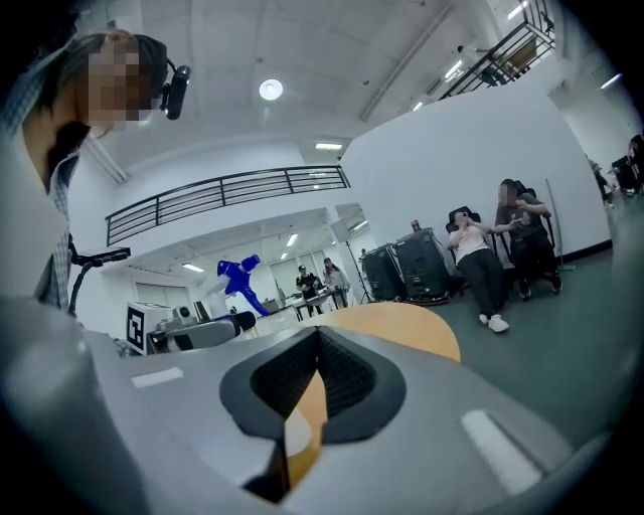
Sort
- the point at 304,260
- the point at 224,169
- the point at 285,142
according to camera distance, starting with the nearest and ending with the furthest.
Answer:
the point at 224,169
the point at 285,142
the point at 304,260

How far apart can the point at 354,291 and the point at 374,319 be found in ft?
7.316

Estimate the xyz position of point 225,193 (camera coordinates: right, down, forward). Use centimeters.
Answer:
(-181.3, -116.4, 245.7)

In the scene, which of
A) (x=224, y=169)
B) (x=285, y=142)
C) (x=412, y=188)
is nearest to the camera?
(x=412, y=188)

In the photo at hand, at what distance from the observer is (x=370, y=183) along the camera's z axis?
273.5 cm

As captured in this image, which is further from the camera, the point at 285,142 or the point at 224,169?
the point at 285,142

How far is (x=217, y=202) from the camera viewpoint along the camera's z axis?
2388 millimetres

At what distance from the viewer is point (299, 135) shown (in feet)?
10.323

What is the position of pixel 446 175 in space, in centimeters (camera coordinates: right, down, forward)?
(167.0, -108.5, 157.9)

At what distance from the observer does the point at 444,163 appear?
1.541m

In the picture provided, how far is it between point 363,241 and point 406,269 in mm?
3849

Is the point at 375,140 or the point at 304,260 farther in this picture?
the point at 304,260

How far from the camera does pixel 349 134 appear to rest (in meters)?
3.703

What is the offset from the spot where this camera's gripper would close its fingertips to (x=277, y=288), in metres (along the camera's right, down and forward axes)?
(-1.790, 1.237, 5.702)

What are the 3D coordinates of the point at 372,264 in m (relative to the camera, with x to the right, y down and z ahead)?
(0.823, 0.138, 2.422)

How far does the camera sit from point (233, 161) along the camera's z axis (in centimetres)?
267.7

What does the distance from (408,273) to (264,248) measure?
387.2cm

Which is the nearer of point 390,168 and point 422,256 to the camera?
point 422,256

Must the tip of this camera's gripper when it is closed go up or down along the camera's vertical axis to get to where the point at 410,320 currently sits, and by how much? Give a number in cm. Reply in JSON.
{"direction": "down", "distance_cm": 16.4}

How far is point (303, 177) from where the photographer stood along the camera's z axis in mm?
3112

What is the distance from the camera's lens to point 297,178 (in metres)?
3.055

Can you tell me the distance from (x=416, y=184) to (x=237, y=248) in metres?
4.152

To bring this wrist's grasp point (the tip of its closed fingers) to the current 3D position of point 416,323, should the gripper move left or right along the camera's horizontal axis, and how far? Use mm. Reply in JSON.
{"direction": "right", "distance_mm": 302}

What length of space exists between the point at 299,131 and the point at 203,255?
12.701ft

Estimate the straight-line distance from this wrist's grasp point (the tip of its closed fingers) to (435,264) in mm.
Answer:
2112

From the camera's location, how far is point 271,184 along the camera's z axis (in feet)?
9.220

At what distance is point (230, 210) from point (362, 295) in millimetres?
2742
